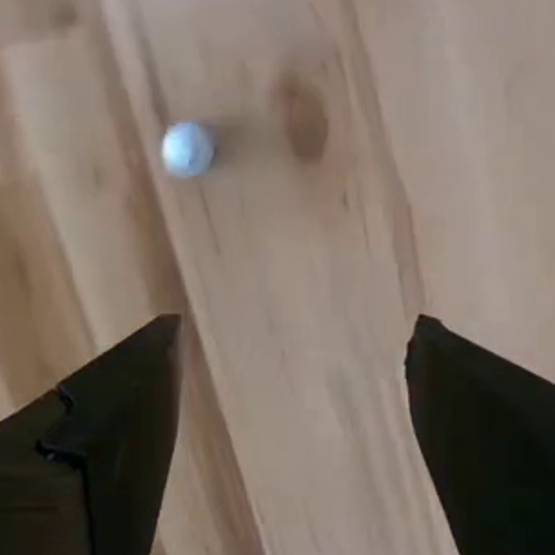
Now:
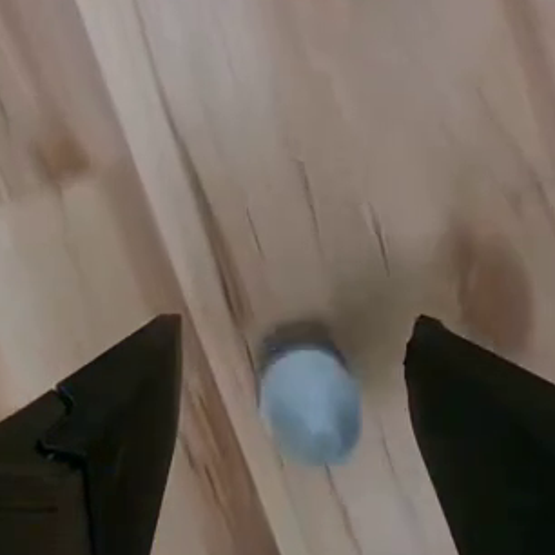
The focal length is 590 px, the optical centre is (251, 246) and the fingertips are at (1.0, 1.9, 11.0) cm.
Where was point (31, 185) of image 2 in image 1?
[44, 29]
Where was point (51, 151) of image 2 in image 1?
[57, 9]
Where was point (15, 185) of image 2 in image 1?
[35, 28]
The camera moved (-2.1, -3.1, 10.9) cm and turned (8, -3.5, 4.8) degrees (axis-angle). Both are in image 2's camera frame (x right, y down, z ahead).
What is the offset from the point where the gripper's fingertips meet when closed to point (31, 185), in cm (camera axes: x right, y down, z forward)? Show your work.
Same point in image 1: (44, 29)
Lens distortion: small
Without the rotation = (44, 29) rotated by (-8, 3.5, -4.8) degrees = (78, 137)
Disparity in y = 137 - 185 = -48 px
Pixels from centre = 137 - 246 = -109 px
Depth = (focal length * move down - pixels from centre * move ahead) / disparity = (590 * (-3.1) - (-109) * 10.9) / (-48) = (-1829 - (-1188.1)) / (-48) = -640.9 / (-48) = 13.4 cm
Right of the camera = (x - centre x) * depth / focal length = (31 - 251) * 13.4 / 590 = -5.0 cm
Down from the camera = (y - centre y) * depth / focal length = (185 - 246) * 13.4 / 590 = -1.4 cm
From the fingertips = (right, down, depth) - fingertips = (-5.0, -1.4, 13.4) - (1.0, 1.9, 11.0) = (-6.0, -3.3, 2.4) cm
Between the fingers? no
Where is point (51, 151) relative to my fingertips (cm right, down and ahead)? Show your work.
Same point in image 1: (57, 9)
Lens distortion: small
Without the rotation = (57, 9) rotated by (-8, 3.5, -4.8) degrees = (89, 118)
Disparity in x = 89 - 51 = 38 px
Pixels from centre = 89 - 251 = -162 px
Depth = (focal length * move right - pixels from centre * move ahead) / disparity = (590 * (-2.1) - (-162) * 10.9) / 38 = (-1239 - (-1765.8)) / 38 = 526.8 / 38 = 13.9 cm
Right of the camera = (x - centre x) * depth / focal length = (51 - 251) * 13.9 / 590 = -4.7 cm
Down from the camera = (y - centre y) * depth / focal length = (151 - 246) * 13.9 / 590 = -2.2 cm
From the fingertips = (right, down, depth) - fingertips = (-4.7, -2.2, 13.9) - (1.0, 1.9, 11.0) = (-5.7, -4.1, 2.9) cm
Between the fingers? no
